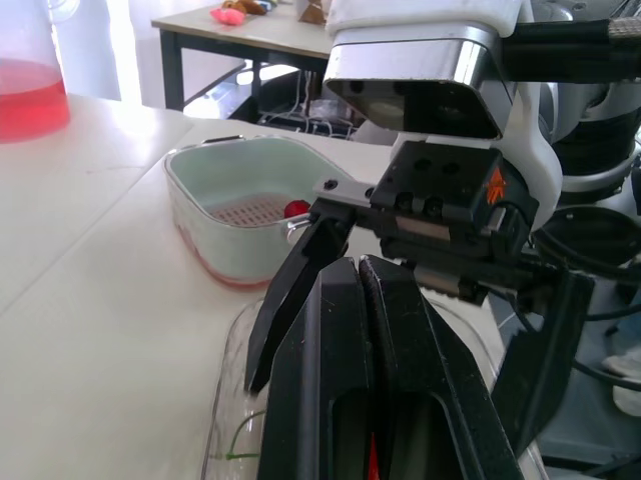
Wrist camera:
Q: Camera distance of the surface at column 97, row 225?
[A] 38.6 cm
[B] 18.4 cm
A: A
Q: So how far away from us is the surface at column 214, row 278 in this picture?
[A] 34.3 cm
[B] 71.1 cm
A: A
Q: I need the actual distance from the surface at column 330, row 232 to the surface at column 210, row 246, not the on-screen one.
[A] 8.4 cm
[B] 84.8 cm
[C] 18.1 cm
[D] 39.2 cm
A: C
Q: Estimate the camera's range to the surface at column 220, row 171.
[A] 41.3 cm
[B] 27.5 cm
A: A
